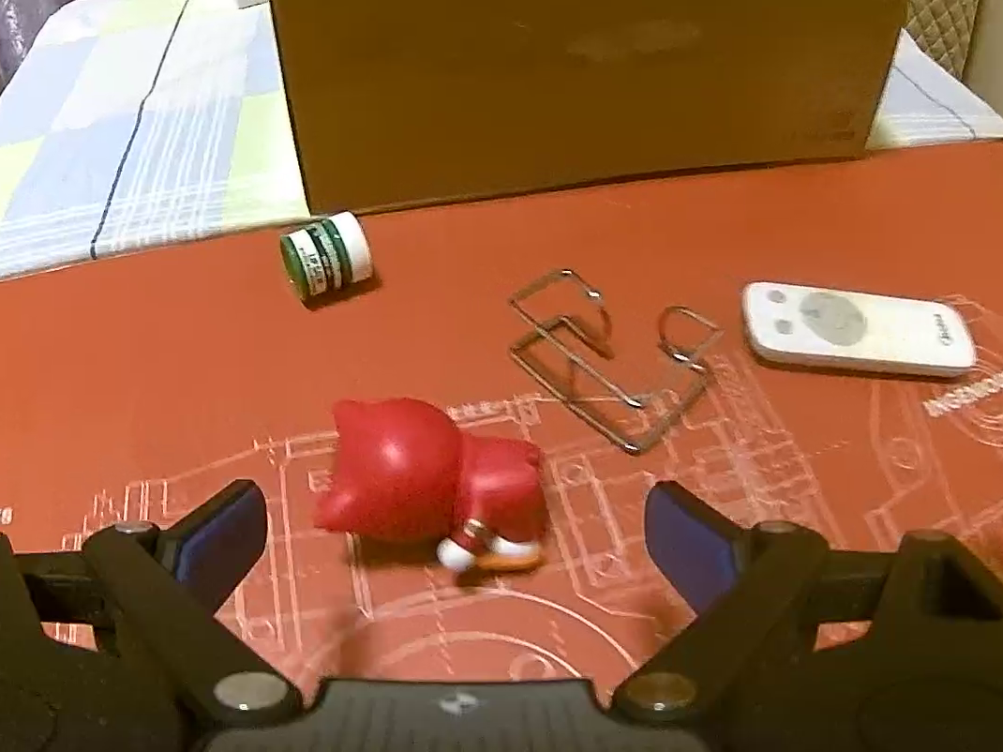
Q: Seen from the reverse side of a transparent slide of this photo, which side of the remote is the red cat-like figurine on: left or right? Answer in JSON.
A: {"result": "right"}
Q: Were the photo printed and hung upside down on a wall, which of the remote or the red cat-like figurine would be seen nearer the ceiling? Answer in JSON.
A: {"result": "the red cat-like figurine"}
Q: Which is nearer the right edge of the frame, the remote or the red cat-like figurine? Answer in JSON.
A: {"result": "the remote"}
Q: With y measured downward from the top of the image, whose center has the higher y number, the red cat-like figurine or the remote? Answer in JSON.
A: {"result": "the red cat-like figurine"}
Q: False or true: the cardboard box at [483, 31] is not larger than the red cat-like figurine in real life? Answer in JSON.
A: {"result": "false"}
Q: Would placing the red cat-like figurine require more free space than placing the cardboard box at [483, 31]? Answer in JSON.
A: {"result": "no"}
